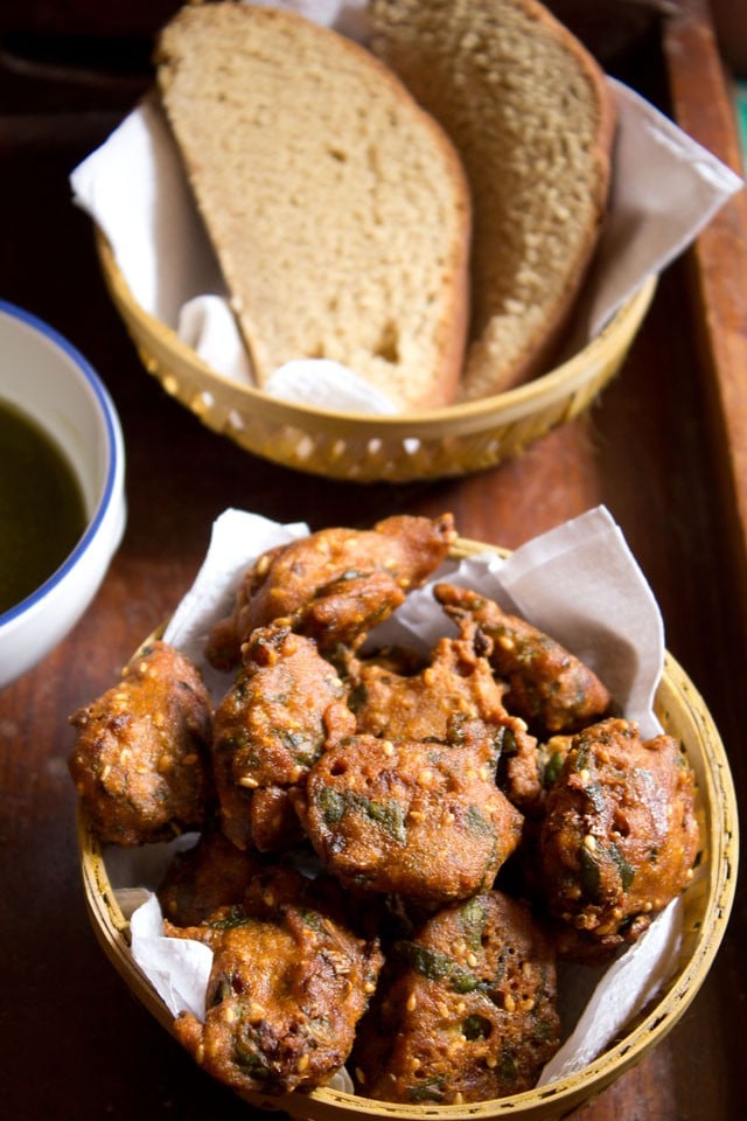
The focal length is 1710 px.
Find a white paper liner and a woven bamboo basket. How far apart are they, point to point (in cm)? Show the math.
White paper liner: pixel (553, 600), depth ≈ 48.3 cm
Woven bamboo basket: pixel (367, 432), depth ≈ 51.9 cm
Offset across the image ≈ 7.3 cm
Depth offset = 51.9 − 48.3 = 3.6 cm
Straight-line distance = √(offset across the image² + depth offset²) = √(7.3² + 3.6²) = 8.1 cm
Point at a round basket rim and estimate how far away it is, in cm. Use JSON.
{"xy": [389, 423], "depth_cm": 51.5}
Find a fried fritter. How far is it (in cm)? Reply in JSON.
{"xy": [334, 582], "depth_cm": 45.8}
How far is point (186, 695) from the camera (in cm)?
44.9
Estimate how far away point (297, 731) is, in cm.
42.8
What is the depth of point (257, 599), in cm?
46.2
